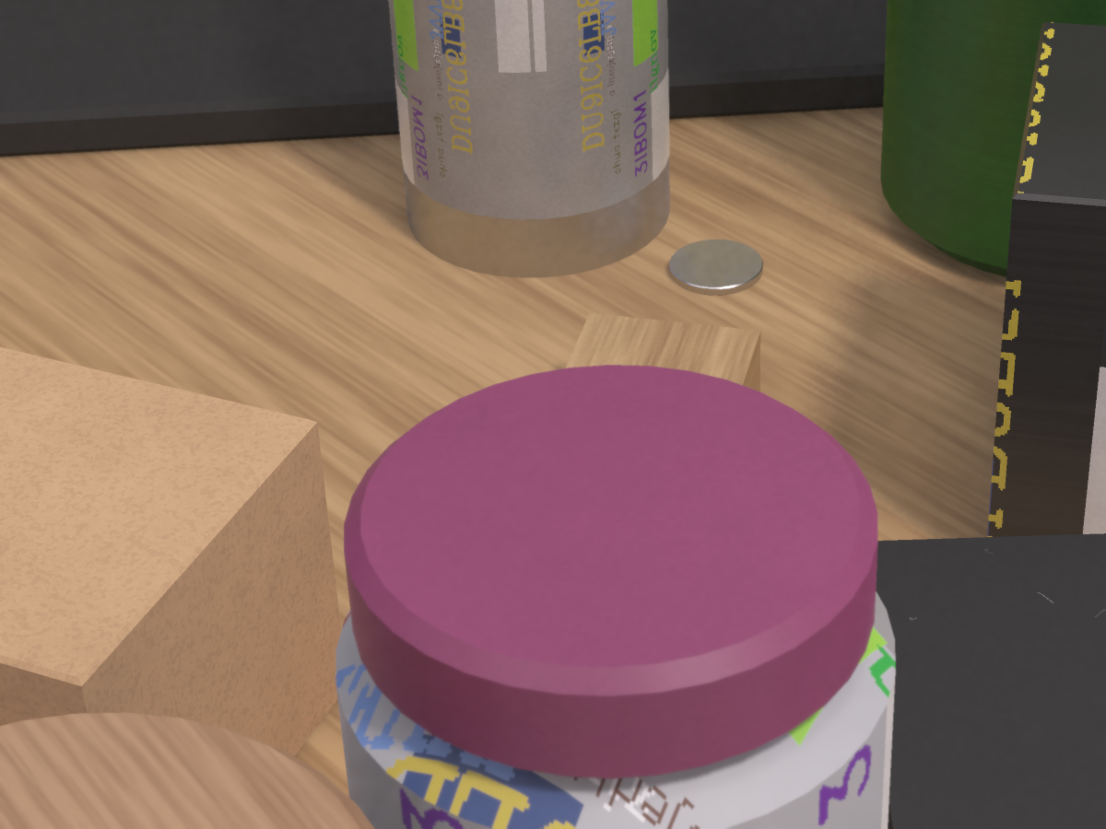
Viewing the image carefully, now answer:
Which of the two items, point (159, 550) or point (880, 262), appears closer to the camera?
point (159, 550)

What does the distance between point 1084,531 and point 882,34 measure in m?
0.202

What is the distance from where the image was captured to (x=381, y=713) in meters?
0.269

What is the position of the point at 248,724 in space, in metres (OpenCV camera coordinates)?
(-0.050, 0.051, 0.407)

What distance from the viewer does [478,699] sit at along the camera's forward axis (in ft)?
0.825

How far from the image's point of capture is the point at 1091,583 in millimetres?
365

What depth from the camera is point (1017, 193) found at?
41.4 centimetres

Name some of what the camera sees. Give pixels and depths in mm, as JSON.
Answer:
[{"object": "jar", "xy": [616, 614], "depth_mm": 254}]

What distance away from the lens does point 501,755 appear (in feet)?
0.835

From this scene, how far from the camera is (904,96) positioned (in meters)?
0.537

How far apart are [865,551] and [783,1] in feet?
1.278

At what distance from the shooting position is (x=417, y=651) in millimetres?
254

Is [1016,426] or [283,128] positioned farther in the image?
[283,128]

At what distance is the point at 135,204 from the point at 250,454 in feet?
0.657

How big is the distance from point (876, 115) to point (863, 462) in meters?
0.143

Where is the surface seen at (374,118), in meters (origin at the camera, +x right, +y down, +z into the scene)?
(-0.043, -0.072, 0.603)

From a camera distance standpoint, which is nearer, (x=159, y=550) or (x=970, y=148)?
(x=159, y=550)

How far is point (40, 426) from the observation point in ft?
1.340
